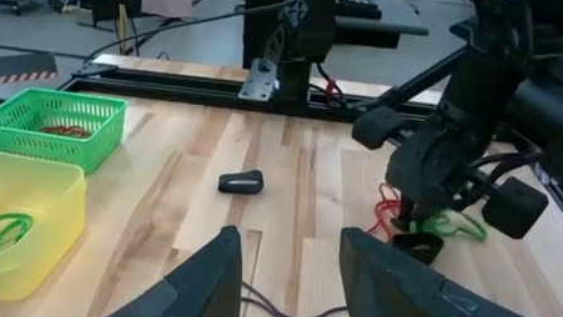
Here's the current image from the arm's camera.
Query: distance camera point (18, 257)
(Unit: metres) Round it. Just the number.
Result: 0.30
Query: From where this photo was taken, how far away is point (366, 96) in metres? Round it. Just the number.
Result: 0.72
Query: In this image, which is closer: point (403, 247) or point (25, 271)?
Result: point (25, 271)
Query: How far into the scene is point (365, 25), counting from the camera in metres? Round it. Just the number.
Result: 0.97
